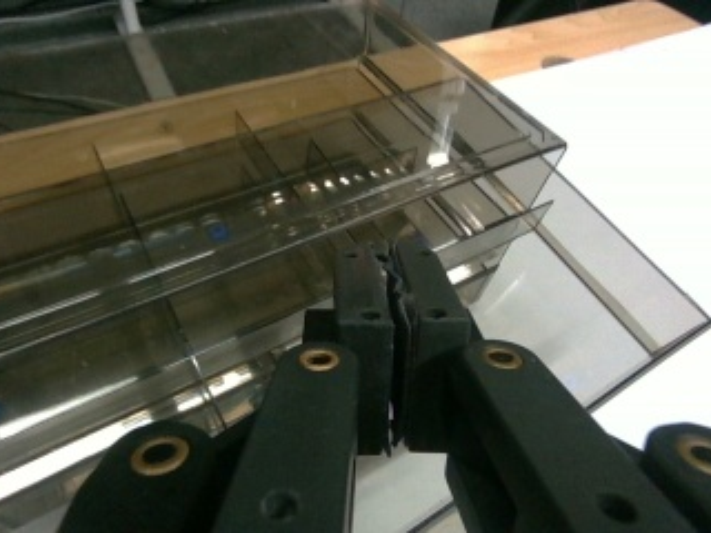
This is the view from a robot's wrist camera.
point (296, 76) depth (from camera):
25 centimeters
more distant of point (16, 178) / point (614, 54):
Point (614, 54)
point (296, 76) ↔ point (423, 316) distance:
21 centimeters
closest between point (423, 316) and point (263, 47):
Point (423, 316)
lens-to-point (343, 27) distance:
24 centimeters
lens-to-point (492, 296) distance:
27 centimeters
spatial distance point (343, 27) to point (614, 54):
34 centimeters
